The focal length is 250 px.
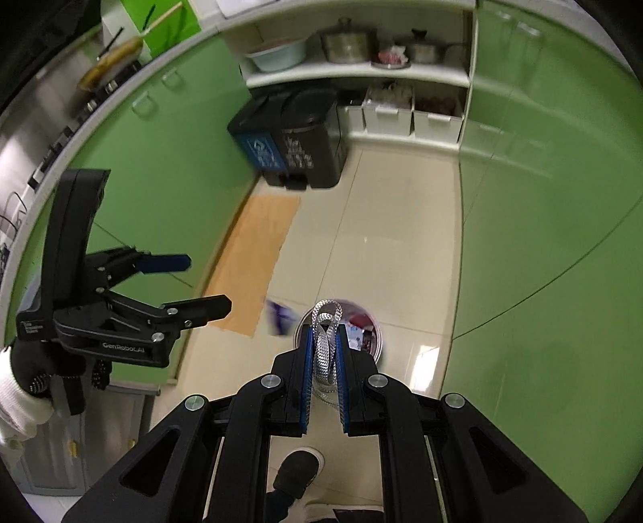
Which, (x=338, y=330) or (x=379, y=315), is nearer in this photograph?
(x=338, y=330)

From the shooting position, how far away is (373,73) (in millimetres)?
681

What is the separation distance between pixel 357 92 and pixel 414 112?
0.285m

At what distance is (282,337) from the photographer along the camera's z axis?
31.61 inches

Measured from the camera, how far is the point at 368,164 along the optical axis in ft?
3.370

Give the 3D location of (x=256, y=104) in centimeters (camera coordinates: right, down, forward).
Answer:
(-28.1, -69.4, 81.5)

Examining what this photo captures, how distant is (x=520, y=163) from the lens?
30.0cm

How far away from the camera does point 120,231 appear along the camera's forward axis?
0.509 m

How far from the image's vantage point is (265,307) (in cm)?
86.0

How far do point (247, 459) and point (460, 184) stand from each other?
3.637ft

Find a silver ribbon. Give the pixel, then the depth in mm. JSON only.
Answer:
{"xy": [326, 342], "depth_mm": 114}

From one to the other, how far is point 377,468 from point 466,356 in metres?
0.439

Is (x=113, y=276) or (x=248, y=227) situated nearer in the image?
(x=113, y=276)

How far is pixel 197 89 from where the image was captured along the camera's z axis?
0.598 metres

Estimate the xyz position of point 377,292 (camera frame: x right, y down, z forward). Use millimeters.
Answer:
(172, 63, 794)

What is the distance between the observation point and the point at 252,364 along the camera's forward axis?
788mm

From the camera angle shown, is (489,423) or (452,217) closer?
(489,423)

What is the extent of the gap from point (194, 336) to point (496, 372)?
99.1 centimetres
